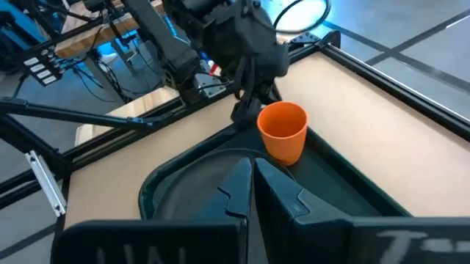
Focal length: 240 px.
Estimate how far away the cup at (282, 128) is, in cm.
43.7
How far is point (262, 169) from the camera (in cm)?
9.3
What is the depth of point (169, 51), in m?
0.503
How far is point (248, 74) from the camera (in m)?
0.394
